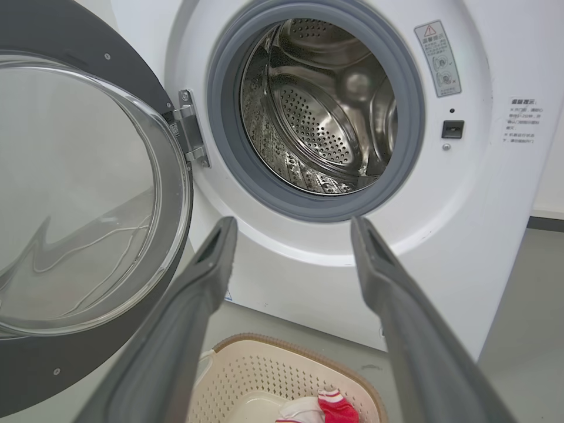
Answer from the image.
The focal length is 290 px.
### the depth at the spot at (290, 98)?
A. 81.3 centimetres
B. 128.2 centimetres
A

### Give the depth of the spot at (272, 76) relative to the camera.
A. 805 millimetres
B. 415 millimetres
A

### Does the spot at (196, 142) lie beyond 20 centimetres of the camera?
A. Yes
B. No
A

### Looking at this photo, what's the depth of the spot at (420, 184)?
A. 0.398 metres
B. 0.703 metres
A

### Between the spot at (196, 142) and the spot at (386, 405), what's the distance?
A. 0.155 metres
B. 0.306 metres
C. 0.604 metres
C

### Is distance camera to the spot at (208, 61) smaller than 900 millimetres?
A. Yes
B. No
A

